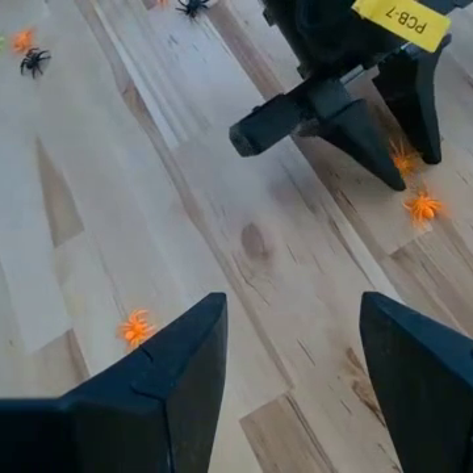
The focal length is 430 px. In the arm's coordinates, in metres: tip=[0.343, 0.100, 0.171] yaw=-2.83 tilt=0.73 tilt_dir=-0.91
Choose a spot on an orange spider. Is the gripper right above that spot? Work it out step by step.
Orange spider: pixel (137, 330)
Going straight down, the gripper lands at: (358, 349)
Gap right in the picture ≈ -0.159 m
Gap up in the picture ≈ 0.015 m
Picture right, in the arm's axes = (cos(yaw), sin(yaw)) = (cos(-2.83), sin(-2.83)) = (-0.952, -0.307)
Picture up, in the arm's axes = (-sin(yaw), cos(yaw)) = (0.307, -0.952)
Move = gap right × picture right + gap up × picture up = -0.159 × (-0.952, -0.307) + 0.015 × (0.307, -0.952) = (0.156, 0.035) m
Target = tip + move = (0.343, 0.100) + (0.156, 0.035) = (0.499, 0.135) m
Length of the move = √(0.156² + 0.035²) = 0.160 m
Lined up (within 0.02 m)? 0.160 ≥ 0.02, so no
